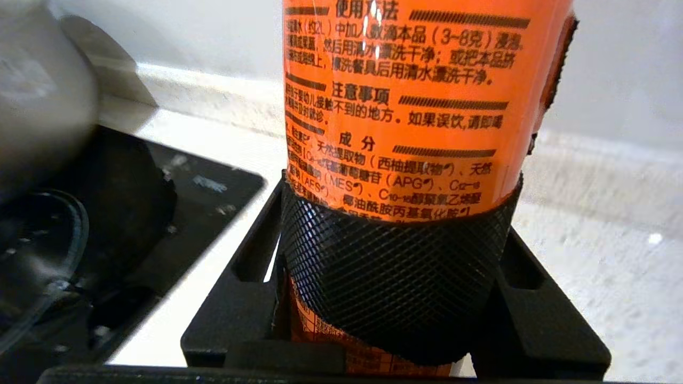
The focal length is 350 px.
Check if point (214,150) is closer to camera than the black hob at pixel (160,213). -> no
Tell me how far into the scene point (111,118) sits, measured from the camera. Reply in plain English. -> Its depth is about 394 millimetres.
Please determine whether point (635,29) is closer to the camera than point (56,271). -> yes
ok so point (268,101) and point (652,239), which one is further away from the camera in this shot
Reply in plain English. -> It's point (268,101).
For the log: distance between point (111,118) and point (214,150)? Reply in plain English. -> ~165 millimetres
